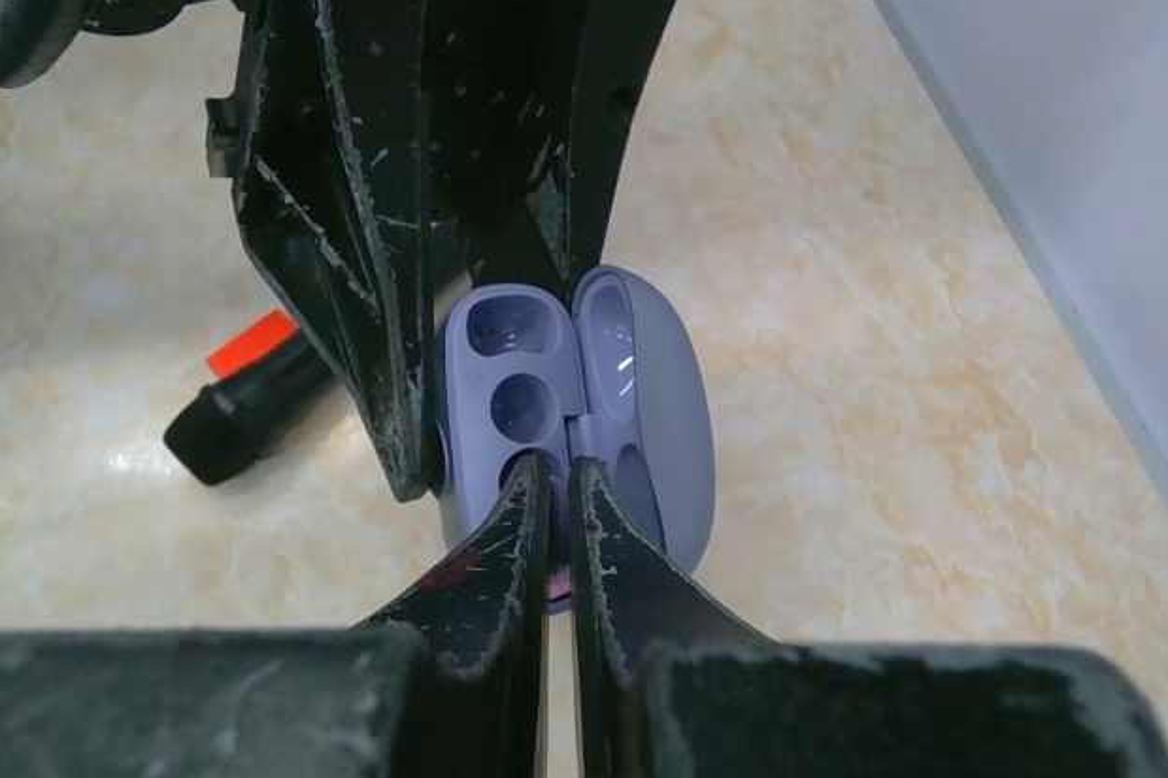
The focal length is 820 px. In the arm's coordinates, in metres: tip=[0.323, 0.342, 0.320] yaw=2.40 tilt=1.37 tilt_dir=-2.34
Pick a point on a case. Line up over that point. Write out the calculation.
Case: pixel (514, 359)
Going straight down, the gripper lands at: (485, 689)
Gap right in the image ~ -0.010 m (as if seen from straight overhead; perspective puts the point's pixel right of the landing spot)
Gap up in the image ~ 0.020 m
Image right, in the arm's axes = (cos(yaw), sin(yaw)) = (cos(2.40), sin(2.40)) = (-0.737, 0.675)
Image up, in the arm's axes = (-sin(yaw), cos(yaw)) = (-0.675, -0.737)
Move = gap right * image right + gap up * image up = -0.010 * (-0.737, 0.675) + 0.020 * (-0.675, -0.737) = (-0.006, -0.021) m
Goal = tip + move = (0.323, 0.342) + (-0.006, -0.021) = (0.317, 0.321) m
Distance to move = sqrt((-0.006)**2 + (-0.021)**2) = 0.022 m
Already lined up (within 0.02 m)? 0.022 >= 0.02, so no
